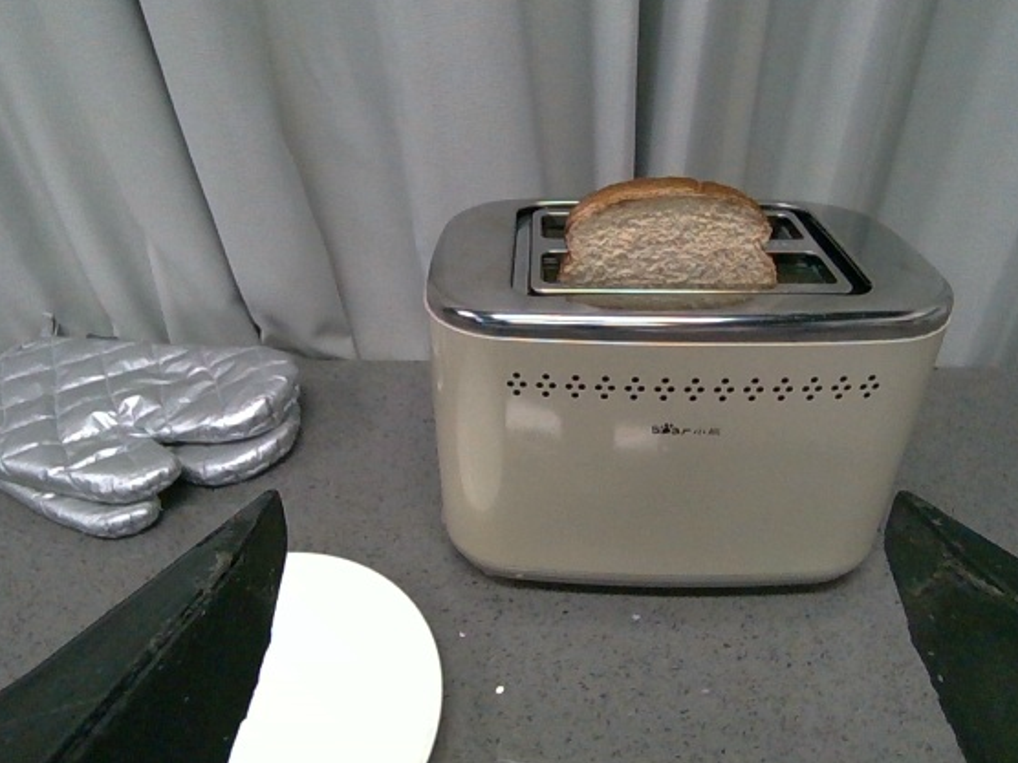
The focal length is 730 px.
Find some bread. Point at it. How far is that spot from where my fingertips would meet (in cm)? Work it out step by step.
Where the fingertips would meet: pixel (569, 510), depth ≈ 10.0 cm
Bread: pixel (650, 233), depth ≈ 33.6 cm
Ahead = object depth − fingertip depth = 33.6 − 10.0 = 23.6 cm
Right of the fingertips ≈ 5.6 cm
Down from the fingertips ≈ -7.5 cm
Total distance = √(ahead² + right² + down²) = √(23.6² + 5.6² + (-7.5)²) = 25.4 cm
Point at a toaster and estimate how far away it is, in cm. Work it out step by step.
Pixel: (639, 438)
Edge pixels: (434, 392), (921, 396)
Apparent span = √((921 − 434)² + (396 − 392)²) = 487 px
Actual span ≈ 23.6 cm
Distance from the camera = focal length × actual span ÷ apparent span = 730 × 23.6 ÷ 487 = 35.4 cm
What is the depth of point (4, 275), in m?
0.605
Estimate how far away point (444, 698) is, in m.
0.361
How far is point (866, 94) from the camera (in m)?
0.516
